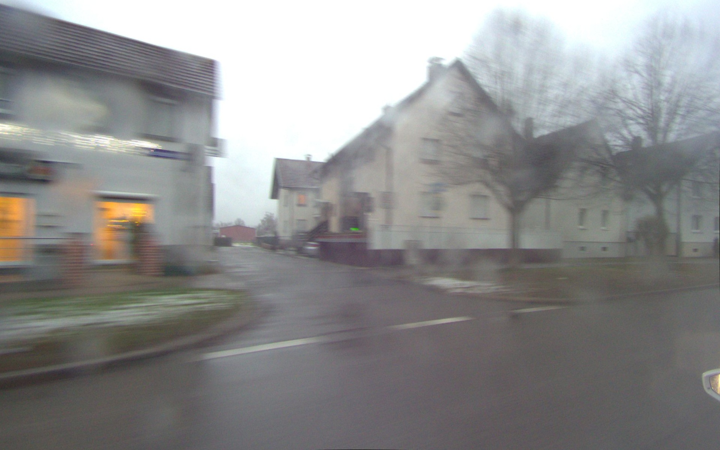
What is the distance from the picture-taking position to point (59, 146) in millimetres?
11610

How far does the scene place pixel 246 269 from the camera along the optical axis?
43.0 feet

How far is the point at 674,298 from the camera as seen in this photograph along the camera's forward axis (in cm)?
880

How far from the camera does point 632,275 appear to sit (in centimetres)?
1158

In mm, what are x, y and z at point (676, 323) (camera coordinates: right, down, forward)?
(5332, 1555, 6278)

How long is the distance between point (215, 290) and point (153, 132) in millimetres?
8281

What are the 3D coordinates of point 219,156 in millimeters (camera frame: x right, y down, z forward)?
(-5788, -2766, 14928)

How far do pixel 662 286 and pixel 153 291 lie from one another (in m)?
13.4

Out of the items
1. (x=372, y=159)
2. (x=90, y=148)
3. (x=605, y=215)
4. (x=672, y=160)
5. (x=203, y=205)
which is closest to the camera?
(x=90, y=148)

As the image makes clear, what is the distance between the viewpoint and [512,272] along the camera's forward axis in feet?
38.6

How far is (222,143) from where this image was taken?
48.5 feet

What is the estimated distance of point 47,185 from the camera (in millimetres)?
11418

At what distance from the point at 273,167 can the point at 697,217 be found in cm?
4219

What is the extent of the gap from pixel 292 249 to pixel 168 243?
1463 cm

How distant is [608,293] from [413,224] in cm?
817

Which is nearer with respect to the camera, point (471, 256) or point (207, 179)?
point (207, 179)

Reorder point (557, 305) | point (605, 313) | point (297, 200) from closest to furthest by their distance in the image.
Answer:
point (605, 313)
point (557, 305)
point (297, 200)

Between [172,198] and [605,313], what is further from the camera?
[172,198]

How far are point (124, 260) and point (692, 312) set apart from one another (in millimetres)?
15470

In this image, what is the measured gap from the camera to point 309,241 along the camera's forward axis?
2458 cm

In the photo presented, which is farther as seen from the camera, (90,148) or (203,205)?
(203,205)

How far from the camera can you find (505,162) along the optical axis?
42.9 feet

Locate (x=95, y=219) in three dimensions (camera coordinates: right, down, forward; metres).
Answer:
(-8.81, -0.25, 12.15)
